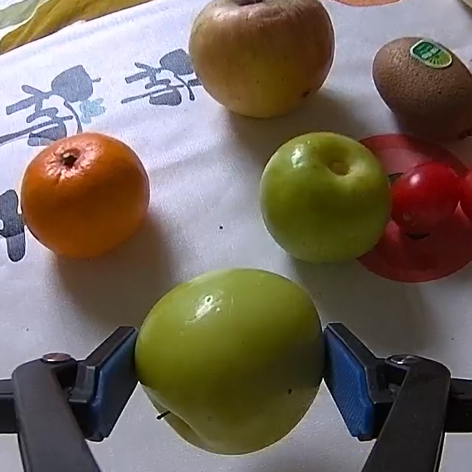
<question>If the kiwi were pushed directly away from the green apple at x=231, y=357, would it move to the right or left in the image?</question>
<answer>Right</answer>
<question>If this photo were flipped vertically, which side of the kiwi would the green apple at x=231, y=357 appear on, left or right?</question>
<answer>Left</answer>
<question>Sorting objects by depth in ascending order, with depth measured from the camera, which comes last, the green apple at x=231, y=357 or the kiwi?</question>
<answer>The kiwi</answer>
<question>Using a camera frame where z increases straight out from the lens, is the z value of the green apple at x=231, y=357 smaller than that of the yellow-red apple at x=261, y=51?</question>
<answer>Yes</answer>
